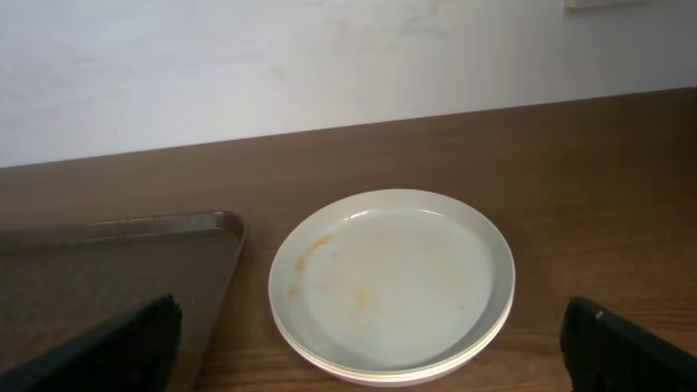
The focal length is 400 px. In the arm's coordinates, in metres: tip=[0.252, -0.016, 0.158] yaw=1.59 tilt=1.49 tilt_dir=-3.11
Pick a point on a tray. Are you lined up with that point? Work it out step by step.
Tray: at (66, 275)
Going straight down, the gripper lands: below the image
Error right in the image ≈ -0.306 m
Error up in the image ≈ 0.211 m
Image right, in the arm's axes = (cos(yaw), sin(yaw)) = (cos(1.59), sin(1.59)) = (-0.019, 1.000)
Image up, in the arm's axes = (-sin(yaw), cos(yaw)) = (-1.000, -0.019)
Move = error right × image right + error up × image up = -0.306 × (-0.019, 1.000) + 0.211 × (-1.000, -0.019) = (-0.205, -0.310) m
Target = tip + move = (0.252, -0.016) + (-0.205, -0.310) = (0.047, -0.326) m
Distance to move = √((-0.205)² + (-0.310)²) = 0.372 m
Lined up (within 0.02 m)? 0.372 ≥ 0.02, so no
